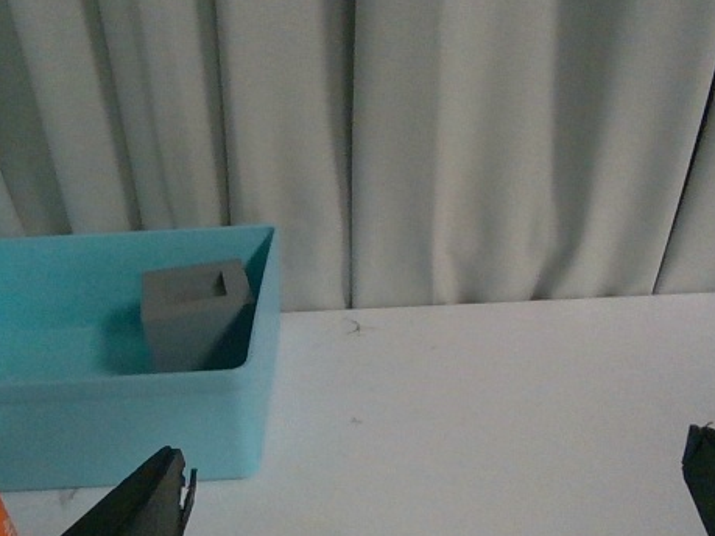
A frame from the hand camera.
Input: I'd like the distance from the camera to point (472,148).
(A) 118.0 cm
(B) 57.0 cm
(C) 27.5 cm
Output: B
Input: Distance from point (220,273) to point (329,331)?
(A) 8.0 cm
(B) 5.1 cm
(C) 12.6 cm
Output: C
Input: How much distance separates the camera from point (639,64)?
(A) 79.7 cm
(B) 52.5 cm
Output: B
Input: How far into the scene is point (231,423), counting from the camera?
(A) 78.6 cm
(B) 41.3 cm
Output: B
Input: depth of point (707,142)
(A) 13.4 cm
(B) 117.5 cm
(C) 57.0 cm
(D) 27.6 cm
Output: C
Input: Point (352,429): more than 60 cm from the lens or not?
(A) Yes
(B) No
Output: B
